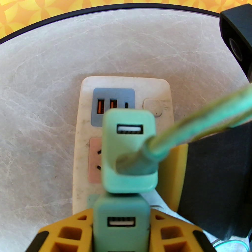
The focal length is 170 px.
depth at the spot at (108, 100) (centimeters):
12.6
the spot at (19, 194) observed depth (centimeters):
12.7
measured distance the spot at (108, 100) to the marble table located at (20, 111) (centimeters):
10.6
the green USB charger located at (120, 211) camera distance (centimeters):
6.5
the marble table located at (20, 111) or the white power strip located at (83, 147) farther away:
marble table
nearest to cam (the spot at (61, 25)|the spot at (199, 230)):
spot at (199, 230)
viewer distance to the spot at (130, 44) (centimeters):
19.1
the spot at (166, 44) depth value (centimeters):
19.6
